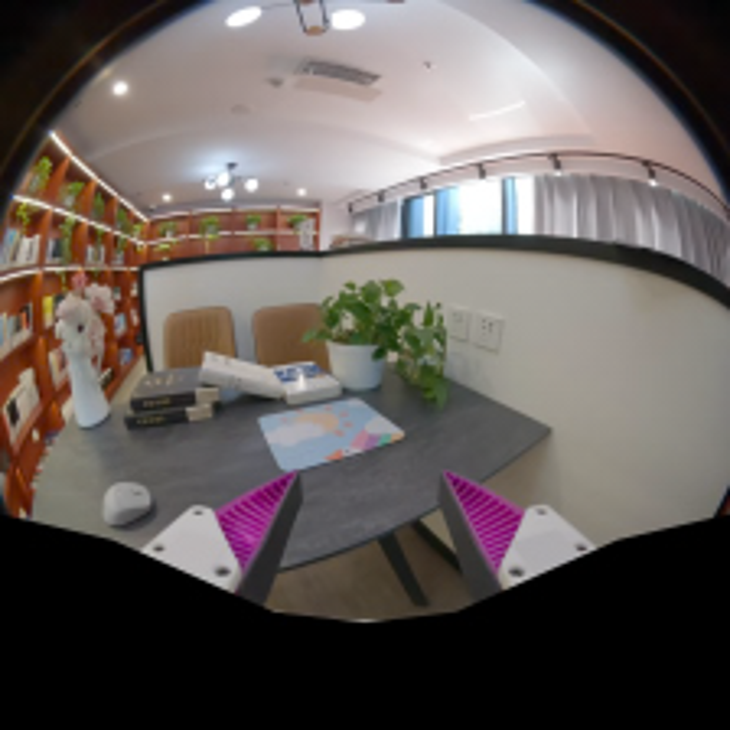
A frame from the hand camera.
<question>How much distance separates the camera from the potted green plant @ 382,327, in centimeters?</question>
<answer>67.0</answer>
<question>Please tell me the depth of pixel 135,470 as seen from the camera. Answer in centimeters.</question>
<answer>35.6</answer>
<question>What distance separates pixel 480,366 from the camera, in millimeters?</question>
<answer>755</answer>
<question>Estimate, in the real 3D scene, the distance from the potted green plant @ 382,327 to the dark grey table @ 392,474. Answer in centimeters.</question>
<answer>34.9</answer>
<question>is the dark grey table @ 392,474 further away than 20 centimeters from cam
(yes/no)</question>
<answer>yes</answer>
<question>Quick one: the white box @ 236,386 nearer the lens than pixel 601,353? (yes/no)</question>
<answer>no</answer>
